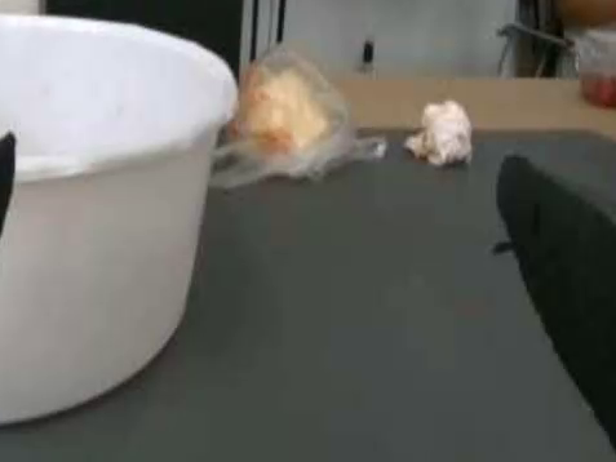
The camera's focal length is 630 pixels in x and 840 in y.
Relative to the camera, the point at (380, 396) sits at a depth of 30 cm.
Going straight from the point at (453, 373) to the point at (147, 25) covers 41 cm.
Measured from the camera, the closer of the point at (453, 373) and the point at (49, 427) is the point at (49, 427).
